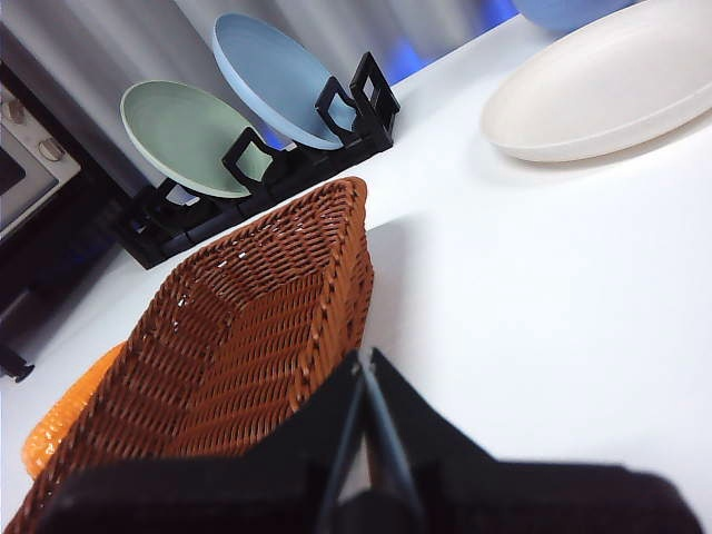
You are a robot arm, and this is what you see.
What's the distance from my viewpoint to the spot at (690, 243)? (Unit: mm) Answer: 247
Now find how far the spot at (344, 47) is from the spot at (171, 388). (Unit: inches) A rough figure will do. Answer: 23
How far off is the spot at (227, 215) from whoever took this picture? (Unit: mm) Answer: 660
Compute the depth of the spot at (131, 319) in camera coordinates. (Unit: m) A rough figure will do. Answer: 0.61
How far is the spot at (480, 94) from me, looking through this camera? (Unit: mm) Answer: 543
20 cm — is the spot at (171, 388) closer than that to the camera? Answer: no
